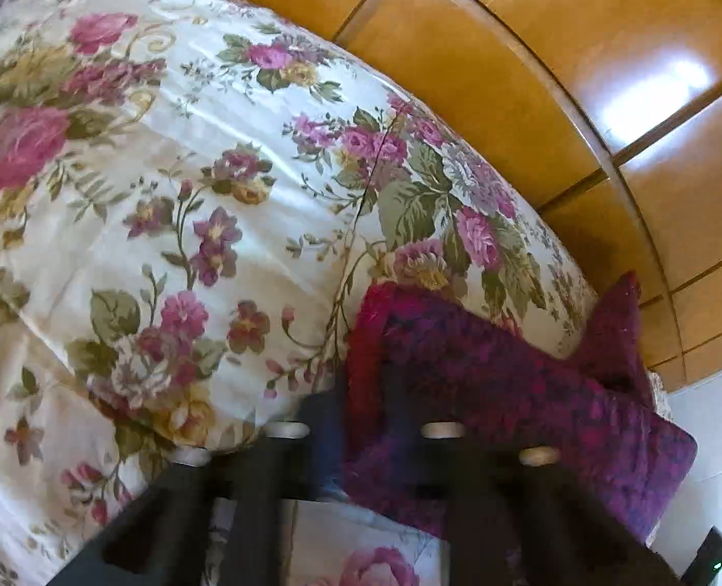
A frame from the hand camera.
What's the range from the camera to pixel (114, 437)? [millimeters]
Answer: I'd estimate 77 mm.
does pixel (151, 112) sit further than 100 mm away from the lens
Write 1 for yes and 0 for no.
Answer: 1
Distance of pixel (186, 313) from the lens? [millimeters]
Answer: Depth: 112 mm.
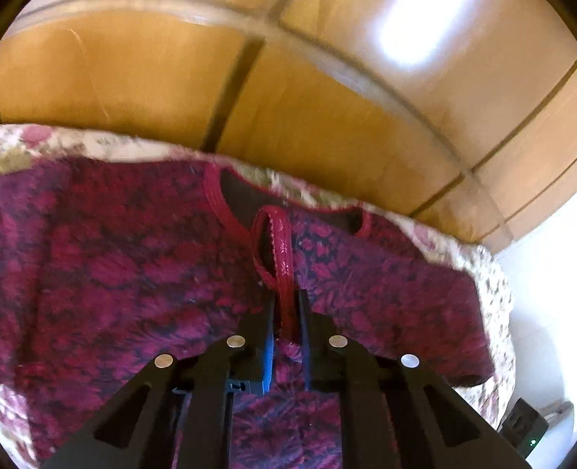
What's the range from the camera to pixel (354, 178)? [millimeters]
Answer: I'd estimate 313 mm.
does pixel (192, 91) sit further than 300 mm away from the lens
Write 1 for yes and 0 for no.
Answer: 0
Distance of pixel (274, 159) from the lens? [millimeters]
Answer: Depth: 279 mm.
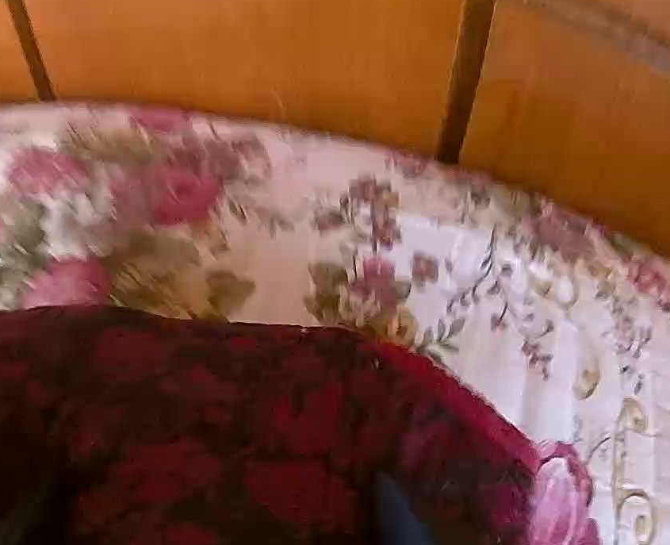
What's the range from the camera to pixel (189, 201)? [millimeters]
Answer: I'd estimate 270 mm.
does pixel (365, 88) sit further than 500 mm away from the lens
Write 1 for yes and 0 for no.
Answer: 0
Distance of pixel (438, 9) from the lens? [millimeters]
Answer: Depth: 309 mm.
